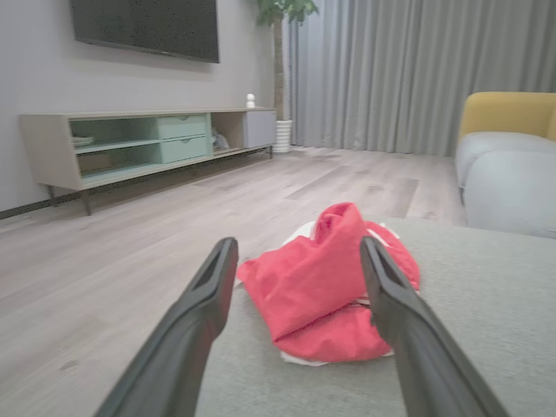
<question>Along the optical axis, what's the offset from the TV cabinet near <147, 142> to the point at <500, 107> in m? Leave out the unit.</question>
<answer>0.43</answer>
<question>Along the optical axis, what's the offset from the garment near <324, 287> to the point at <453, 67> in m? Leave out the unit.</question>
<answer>2.93</answer>
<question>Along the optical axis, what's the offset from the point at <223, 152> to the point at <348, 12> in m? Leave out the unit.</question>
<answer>0.96</answer>
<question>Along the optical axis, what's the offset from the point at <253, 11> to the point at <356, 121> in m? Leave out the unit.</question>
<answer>0.63</answer>
